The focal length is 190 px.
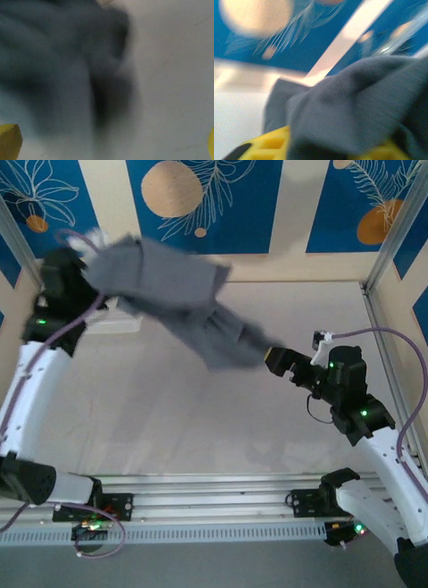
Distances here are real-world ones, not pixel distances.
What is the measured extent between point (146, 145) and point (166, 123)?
0.058 m

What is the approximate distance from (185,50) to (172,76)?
2.43 inches

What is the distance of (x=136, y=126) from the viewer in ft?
1.308

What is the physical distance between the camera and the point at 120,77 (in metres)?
0.491

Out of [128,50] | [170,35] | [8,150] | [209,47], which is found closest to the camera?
[8,150]

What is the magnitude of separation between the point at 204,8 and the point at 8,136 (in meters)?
0.429

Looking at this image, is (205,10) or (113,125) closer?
(205,10)

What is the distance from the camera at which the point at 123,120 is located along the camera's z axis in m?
0.431

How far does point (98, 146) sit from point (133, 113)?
12.0cm

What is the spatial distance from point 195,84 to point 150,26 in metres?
0.211

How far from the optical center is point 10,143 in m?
0.090

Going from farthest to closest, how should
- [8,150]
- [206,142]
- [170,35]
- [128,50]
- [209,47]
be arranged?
[128,50], [170,35], [209,47], [206,142], [8,150]

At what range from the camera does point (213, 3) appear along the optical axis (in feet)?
1.225

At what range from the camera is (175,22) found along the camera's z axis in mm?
427

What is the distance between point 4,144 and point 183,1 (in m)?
0.471

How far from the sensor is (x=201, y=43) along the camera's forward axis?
1.185 feet

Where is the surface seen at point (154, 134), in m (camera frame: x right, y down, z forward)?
(0.091, 0.104, 0.362)

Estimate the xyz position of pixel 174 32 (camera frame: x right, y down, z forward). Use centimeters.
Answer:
(15.5, -10.8, 41.8)

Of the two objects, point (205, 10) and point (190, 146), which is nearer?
point (190, 146)

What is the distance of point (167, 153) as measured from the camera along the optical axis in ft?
1.087

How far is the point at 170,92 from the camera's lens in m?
0.370

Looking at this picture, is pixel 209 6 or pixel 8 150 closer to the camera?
pixel 8 150

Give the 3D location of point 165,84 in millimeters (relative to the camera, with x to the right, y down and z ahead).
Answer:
(120, 9, 386)
